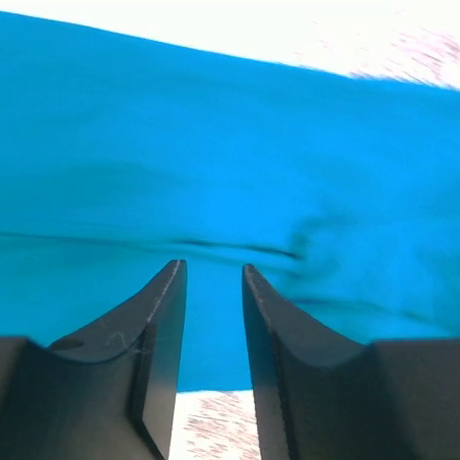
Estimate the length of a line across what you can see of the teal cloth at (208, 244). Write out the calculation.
Physical size ≈ 20.2 cm
Edges: (185, 389), (239, 59)
Size in pixels = √((239 - 185)² + (389 - 59)²) = 334 px
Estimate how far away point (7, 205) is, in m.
0.212
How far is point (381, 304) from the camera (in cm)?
27.4
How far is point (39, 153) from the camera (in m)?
0.210
